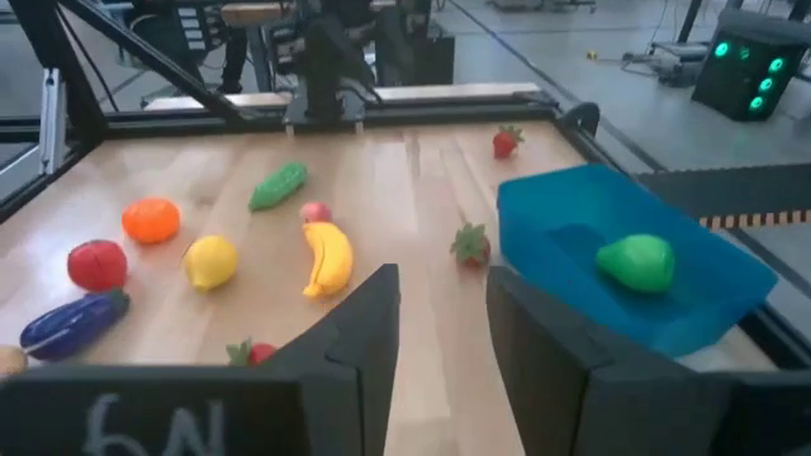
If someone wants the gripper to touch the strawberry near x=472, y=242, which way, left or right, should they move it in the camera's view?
Right.
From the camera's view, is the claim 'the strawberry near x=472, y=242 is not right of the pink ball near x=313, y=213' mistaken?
Yes.
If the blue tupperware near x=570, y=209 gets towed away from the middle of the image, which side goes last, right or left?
Left.
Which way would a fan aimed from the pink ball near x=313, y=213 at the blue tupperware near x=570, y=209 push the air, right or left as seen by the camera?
Right.
